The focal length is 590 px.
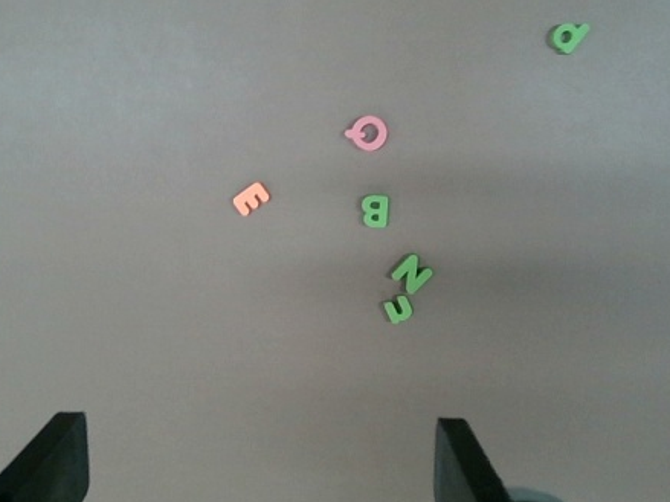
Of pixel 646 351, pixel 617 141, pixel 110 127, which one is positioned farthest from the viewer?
pixel 646 351

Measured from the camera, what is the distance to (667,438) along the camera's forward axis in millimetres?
657

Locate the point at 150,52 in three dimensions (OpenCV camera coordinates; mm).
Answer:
(-174, -187, 537)

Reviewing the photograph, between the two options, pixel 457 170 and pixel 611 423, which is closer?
pixel 457 170

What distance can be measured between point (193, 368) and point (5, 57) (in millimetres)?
352

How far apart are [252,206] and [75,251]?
0.182 metres

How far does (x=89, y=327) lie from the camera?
586 mm

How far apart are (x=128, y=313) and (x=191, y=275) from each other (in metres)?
0.075

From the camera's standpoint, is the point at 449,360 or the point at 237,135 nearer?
the point at 237,135

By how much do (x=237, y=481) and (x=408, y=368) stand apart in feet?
0.715

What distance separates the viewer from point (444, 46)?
0.557 m

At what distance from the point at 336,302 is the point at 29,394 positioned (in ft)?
1.084

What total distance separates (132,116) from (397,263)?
0.967ft

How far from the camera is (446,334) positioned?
615 millimetres

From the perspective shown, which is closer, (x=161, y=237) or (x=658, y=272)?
(x=161, y=237)

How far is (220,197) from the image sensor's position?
1.869ft

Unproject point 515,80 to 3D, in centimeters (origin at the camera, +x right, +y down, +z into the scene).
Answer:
(17.2, -16.4, 56.8)

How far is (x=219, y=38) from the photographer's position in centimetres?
53.9

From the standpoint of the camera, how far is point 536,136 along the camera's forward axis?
0.581 metres

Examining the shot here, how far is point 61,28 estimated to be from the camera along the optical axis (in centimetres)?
52.7

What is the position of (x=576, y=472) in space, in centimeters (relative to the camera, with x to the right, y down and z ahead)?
(25.7, 23.6, 65.8)

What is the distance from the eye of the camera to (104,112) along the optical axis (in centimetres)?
54.5

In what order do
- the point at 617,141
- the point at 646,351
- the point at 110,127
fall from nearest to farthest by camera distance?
the point at 110,127 → the point at 617,141 → the point at 646,351
